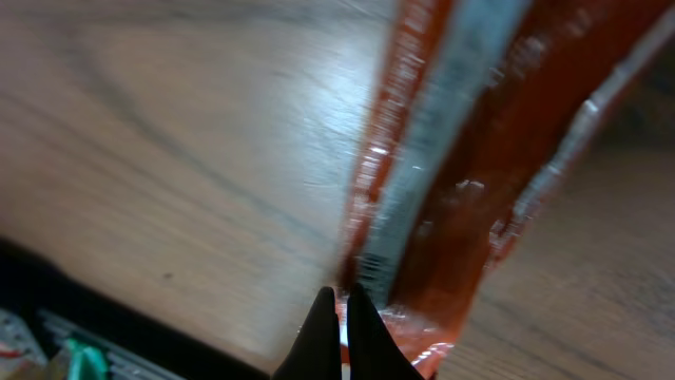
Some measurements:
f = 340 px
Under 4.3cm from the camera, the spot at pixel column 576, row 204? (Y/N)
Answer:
N
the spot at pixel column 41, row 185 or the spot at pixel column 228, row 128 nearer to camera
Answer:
spot at pixel column 228, row 128
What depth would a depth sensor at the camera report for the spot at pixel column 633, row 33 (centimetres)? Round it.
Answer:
6
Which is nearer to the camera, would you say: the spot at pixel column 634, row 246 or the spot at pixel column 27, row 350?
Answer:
spot at pixel column 634, row 246
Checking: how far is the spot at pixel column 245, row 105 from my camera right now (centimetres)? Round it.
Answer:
10
